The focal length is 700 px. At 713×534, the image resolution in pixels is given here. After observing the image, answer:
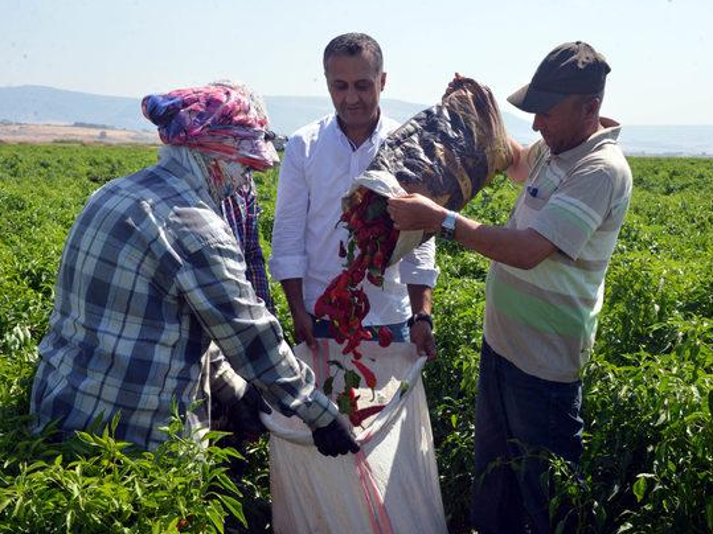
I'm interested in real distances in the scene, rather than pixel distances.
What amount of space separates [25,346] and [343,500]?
1.55 meters

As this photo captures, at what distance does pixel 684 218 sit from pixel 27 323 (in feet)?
37.0

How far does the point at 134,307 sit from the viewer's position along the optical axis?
2128 millimetres

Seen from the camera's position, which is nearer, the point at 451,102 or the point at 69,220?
the point at 451,102

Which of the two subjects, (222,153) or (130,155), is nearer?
(222,153)

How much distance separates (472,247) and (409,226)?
22 centimetres

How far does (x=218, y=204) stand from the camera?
95.4 inches

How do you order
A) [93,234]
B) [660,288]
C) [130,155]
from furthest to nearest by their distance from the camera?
[130,155] → [660,288] → [93,234]

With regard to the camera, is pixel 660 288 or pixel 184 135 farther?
pixel 660 288

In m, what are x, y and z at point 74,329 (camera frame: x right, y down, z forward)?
(-0.88, 0.20, 2.24)

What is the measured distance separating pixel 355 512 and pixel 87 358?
985 mm

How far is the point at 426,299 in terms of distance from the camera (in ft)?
10.8

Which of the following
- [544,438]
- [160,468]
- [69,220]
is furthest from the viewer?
[69,220]

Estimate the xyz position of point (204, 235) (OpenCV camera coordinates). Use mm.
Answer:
(-455, -93, 2126)

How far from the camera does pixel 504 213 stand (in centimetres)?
1024

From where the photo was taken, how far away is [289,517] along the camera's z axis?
2.52 meters

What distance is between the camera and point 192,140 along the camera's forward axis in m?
2.24

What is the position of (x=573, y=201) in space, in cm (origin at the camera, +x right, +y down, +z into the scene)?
(71, -21, 228)

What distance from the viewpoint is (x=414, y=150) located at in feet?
8.32

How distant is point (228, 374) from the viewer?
2804mm

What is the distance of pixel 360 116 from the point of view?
3164mm

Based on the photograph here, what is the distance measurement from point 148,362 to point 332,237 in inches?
50.1

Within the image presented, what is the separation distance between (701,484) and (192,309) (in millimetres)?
1617
